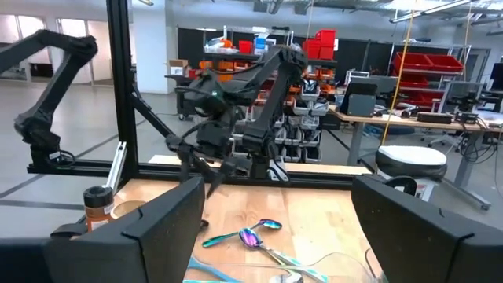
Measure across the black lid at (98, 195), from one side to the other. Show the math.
True size ≈ 3.9 cm
Edges: (98, 185), (98, 207)
Size in the image = 207 − 185 = 22 px
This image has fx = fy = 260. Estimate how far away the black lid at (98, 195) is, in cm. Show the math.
Depth = focal length × true size / size in the image = 260 × 3.9 / 22 = 46.1 cm
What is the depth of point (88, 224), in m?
0.44
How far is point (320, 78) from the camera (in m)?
2.21
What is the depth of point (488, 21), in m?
4.42
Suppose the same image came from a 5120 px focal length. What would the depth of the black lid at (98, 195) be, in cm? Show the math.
Depth = focal length × true size / size in the image = 5120 × 3.9 / 22 = 907.6 cm
